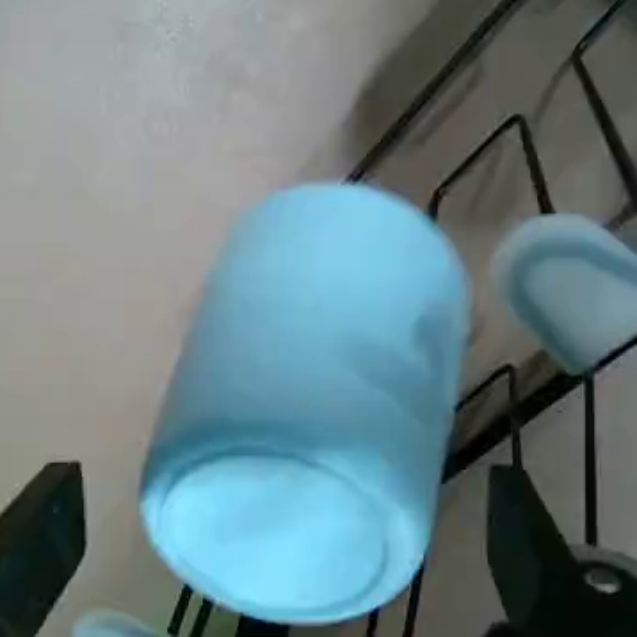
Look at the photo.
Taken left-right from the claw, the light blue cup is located 0.2 inches to the right.
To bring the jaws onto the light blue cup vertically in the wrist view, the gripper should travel 1.1 inches up.
